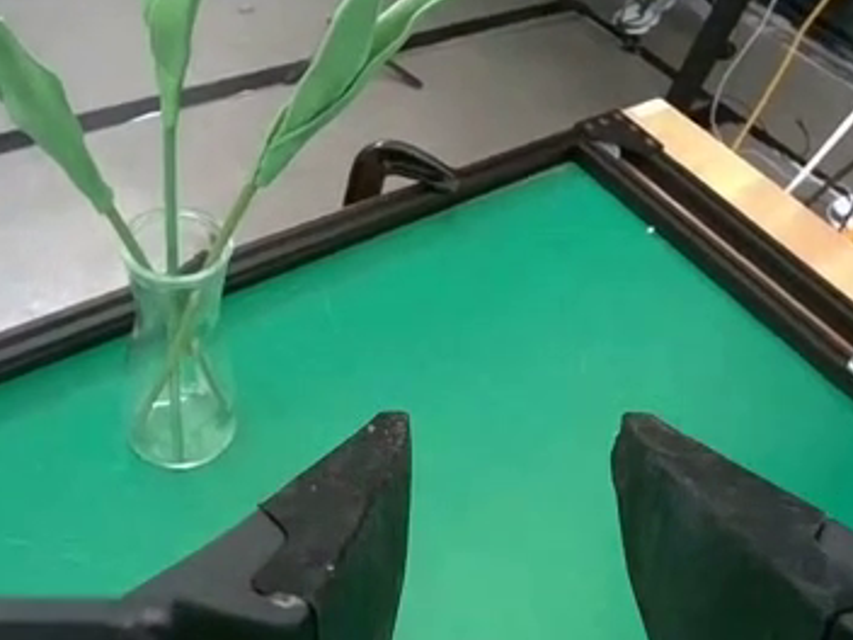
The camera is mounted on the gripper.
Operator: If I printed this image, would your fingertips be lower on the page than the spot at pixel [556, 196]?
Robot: Yes
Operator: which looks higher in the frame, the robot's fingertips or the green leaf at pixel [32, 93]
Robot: The green leaf at pixel [32, 93]
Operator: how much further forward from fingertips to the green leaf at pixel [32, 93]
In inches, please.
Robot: 6 inches
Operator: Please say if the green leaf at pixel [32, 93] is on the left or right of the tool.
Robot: Left
